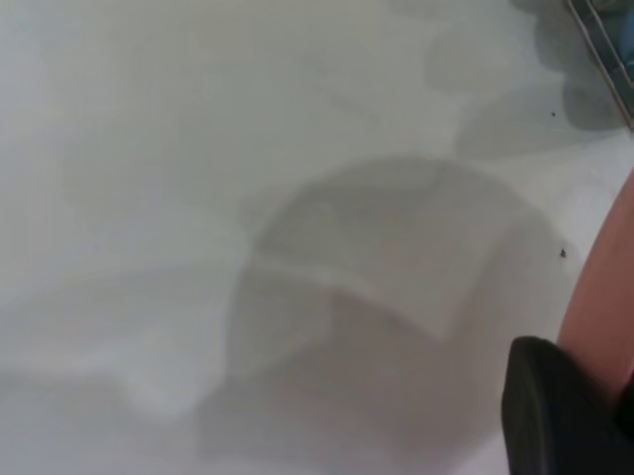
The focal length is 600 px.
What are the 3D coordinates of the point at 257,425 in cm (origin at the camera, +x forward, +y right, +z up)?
(23.2, -2.5, -6.9)

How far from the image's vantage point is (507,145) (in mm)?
313

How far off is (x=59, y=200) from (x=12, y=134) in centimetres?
2.8

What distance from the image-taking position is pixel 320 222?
259 millimetres

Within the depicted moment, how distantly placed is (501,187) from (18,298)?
0.222 m

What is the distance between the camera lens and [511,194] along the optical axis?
30.8 cm

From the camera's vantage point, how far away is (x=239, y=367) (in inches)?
9.19

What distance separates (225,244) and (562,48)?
23.0 cm

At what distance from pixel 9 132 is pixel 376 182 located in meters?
0.148

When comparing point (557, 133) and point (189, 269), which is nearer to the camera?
point (189, 269)

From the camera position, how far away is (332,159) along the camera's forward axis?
26.7cm

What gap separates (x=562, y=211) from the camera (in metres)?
0.321

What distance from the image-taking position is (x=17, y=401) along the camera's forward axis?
0.202 m

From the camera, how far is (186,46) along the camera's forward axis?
0.816ft

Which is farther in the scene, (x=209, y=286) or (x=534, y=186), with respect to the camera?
(x=534, y=186)

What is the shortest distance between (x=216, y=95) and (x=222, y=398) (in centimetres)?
12.1

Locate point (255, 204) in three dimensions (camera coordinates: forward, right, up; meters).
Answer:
(0.248, -0.028, 0.017)

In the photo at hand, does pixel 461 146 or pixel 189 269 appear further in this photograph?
pixel 461 146

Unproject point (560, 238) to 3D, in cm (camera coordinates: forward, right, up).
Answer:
(31.6, 12.2, 0.3)

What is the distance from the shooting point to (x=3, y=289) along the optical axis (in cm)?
20.6

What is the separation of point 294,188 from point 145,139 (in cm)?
6.3
